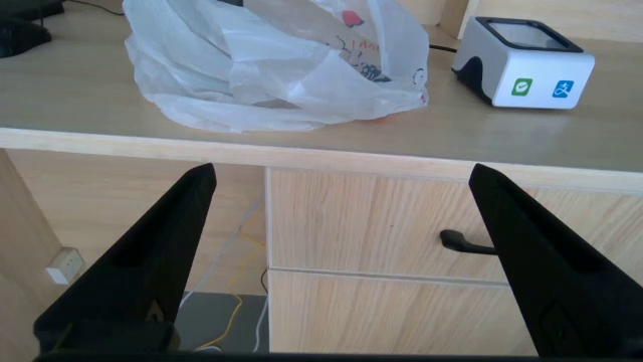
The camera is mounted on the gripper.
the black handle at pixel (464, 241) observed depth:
11.7 inches
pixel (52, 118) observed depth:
10.5 inches
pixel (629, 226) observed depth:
11.6 inches
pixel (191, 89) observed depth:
10.7 inches
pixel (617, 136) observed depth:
12.1 inches
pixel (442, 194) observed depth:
10.9 inches
